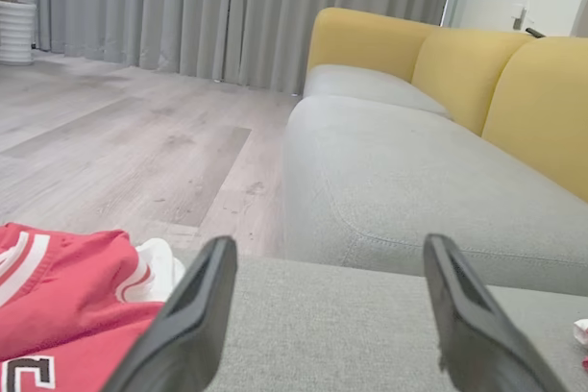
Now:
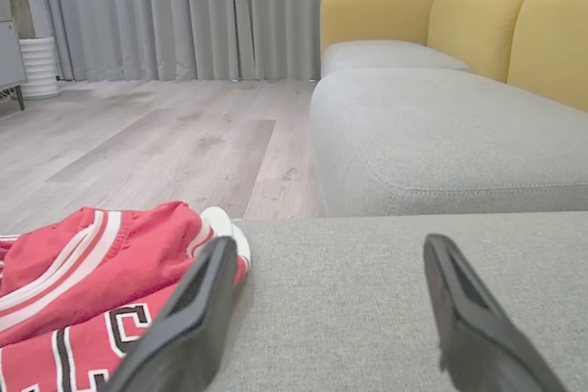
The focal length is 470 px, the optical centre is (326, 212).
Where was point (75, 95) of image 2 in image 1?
[48, 67]
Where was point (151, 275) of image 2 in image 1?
[66, 323]
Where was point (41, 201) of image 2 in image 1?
out of view
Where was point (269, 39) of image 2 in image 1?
[258, 47]
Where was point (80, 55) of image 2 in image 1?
[61, 27]
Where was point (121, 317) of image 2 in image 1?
[20, 371]
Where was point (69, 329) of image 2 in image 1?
out of view
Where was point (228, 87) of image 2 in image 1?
[208, 87]
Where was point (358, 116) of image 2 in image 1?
[332, 148]
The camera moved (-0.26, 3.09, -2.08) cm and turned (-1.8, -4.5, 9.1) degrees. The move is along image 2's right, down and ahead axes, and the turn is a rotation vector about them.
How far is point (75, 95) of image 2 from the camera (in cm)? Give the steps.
In image 1: (48, 67)
Lens distortion: small
With the camera's turn undone = (48, 67) rotated by (1.8, 4.5, -9.1) degrees = (74, 99)
Parallax in y = 99 - 95 = 4 px, too small to triangulate
Depth ≈ 311.0 cm
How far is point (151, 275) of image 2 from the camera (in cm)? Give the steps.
In image 1: (66, 323)
Lens distortion: small
With the camera's turn undone = (66, 323) rotated by (1.8, 4.5, -9.1) degrees = (132, 339)
Parallax in y = 339 - 275 = 64 px
Pixels from centre = 339 - 212 = 127 px
Depth = (focal length * move down - pixels from centre * move ahead) / parallax = (470 * 3.09 - 127 * (-2.08)) / 64 = (1452.3 - (-264.16)) / 64 = 1716.46 / 64 = 26.8 cm
